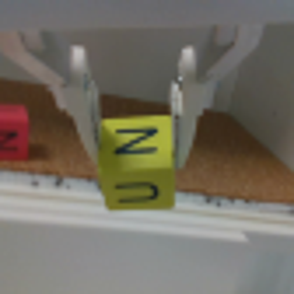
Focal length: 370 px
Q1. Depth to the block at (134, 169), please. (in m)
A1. 0.167 m.

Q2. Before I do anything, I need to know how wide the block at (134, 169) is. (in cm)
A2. 3.4 cm.

